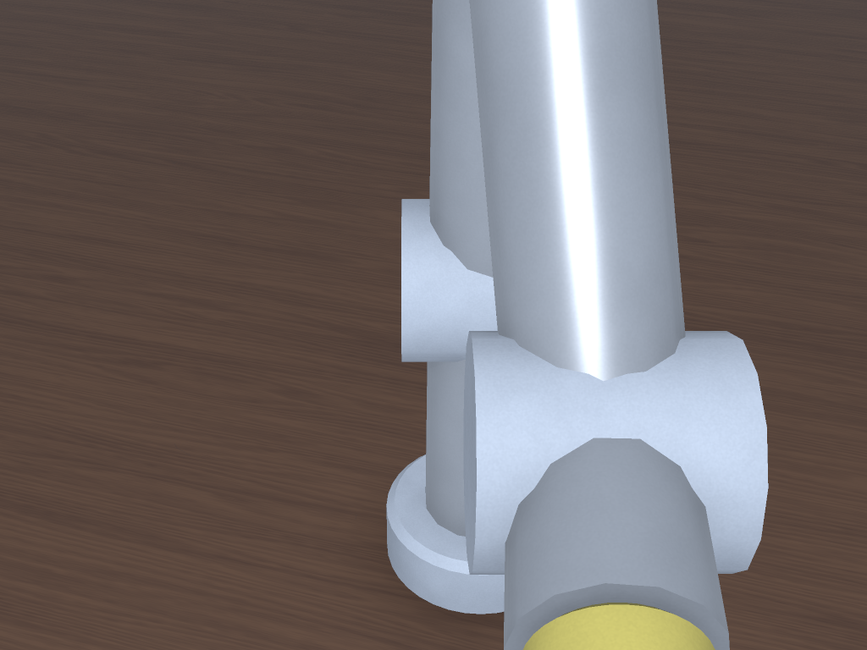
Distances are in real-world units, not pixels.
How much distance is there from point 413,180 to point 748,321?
29.9 cm

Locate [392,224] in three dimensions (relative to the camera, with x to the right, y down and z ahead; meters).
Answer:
(-0.031, -0.076, 0.829)

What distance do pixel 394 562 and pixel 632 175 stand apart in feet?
0.985

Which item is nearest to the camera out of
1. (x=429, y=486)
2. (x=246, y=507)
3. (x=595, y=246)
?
(x=595, y=246)

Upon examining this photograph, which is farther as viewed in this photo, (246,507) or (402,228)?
(246,507)

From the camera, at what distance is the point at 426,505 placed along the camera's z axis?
53.2 centimetres

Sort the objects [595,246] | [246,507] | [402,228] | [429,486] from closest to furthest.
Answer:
1. [595,246]
2. [402,228]
3. [429,486]
4. [246,507]

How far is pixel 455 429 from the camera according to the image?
0.483m

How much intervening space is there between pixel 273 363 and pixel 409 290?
0.896 feet

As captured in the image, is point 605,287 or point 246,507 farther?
point 246,507

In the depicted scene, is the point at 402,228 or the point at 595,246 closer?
the point at 595,246

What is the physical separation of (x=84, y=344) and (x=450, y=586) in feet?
1.039

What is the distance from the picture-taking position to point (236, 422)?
0.637m

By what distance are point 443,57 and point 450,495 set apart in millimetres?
213

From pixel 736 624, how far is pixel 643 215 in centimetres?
30.0

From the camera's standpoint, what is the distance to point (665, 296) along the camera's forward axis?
0.971 feet

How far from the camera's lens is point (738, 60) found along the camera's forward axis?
3.646 feet

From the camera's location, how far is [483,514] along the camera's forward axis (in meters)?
0.282

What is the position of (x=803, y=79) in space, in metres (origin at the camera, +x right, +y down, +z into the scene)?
(0.363, -0.241, 1.072)

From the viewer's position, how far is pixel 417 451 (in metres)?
0.619

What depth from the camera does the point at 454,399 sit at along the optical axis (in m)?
0.474

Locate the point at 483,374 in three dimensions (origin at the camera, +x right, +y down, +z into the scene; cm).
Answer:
(1.3, 1.3, 28.8)

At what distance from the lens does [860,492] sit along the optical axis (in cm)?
59.7
